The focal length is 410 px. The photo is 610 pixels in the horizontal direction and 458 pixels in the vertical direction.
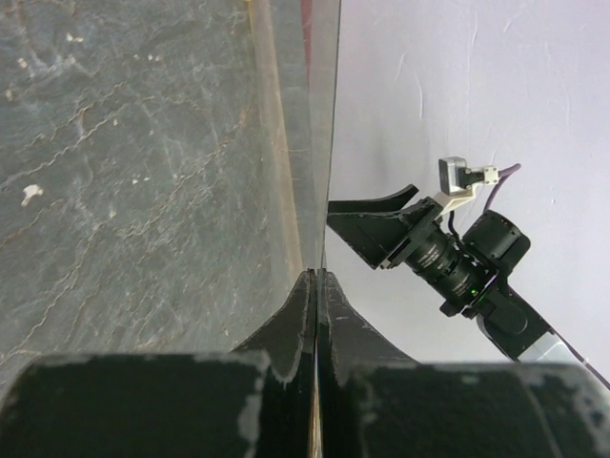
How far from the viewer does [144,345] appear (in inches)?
9.42

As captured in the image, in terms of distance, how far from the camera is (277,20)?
1.580 feet

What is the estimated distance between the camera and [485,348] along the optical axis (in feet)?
2.469

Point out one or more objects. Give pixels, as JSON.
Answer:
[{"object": "thin clear sheet", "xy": [315, 143]}]

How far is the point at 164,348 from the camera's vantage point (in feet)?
0.846

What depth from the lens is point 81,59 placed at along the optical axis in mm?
201

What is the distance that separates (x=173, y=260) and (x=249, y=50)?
0.230 meters

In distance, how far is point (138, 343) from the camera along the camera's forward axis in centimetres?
23.4

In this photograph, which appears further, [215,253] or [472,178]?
[472,178]

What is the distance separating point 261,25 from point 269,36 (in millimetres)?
20

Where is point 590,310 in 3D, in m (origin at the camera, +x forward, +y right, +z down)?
(0.676, 0.488, 0.139)

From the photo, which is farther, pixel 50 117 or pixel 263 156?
pixel 263 156

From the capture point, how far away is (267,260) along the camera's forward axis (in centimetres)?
43.1

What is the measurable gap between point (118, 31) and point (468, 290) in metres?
0.425

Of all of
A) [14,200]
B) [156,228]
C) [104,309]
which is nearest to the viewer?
[14,200]

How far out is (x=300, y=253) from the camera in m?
0.532

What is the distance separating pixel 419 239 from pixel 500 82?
31.6 cm

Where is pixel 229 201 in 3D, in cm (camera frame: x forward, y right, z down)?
(34.9, -6.3, -2.3)
